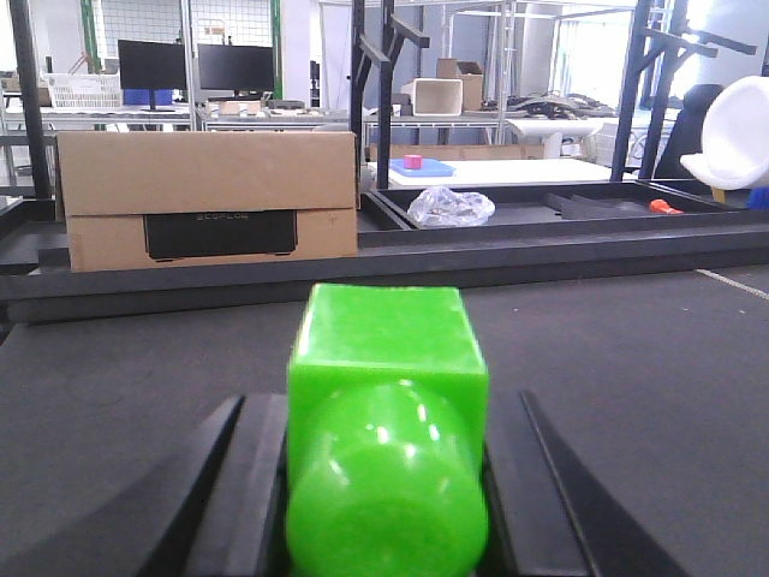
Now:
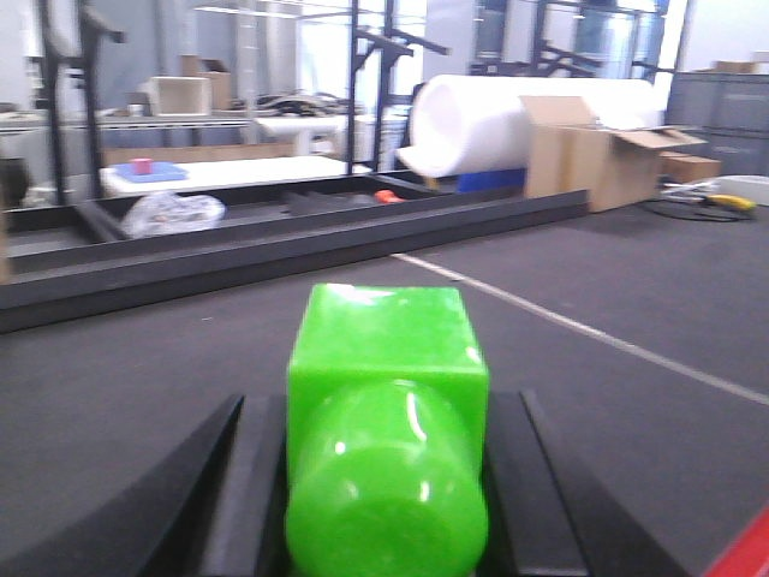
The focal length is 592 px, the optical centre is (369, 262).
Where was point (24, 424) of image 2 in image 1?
[70, 444]
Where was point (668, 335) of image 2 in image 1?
out of view
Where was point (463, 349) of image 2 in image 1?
moved
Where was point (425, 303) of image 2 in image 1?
moved
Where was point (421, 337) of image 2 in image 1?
moved
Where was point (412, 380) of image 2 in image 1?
moved
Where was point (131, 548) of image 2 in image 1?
on the gripper
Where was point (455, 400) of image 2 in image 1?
moved
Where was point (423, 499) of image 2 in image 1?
moved
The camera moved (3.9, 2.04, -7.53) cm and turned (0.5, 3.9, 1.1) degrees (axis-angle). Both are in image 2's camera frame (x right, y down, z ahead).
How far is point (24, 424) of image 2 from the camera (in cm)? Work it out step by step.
In image 1: (70, 444)
Lens distortion: small
Corrected for the turn = (70, 444) rotated by (-0.5, -3.9, -1.1) degrees = (20, 463)
Shift in y = 463 - 424 = 39 px
Pixels from centre = 463 - 262 = 201 px
Depth = (focal length * move down - pixels from centre * move ahead) / shift = (592 * 2.04 - 201 * (-7.53)) / 39 = (1207.68 - (-1513.53)) / 39 = 2721.21 / 39 = 69.8 cm
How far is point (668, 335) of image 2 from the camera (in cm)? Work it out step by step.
In image 1: out of view, so can't triangulate
Estimated depth ≈ 97.3 cm
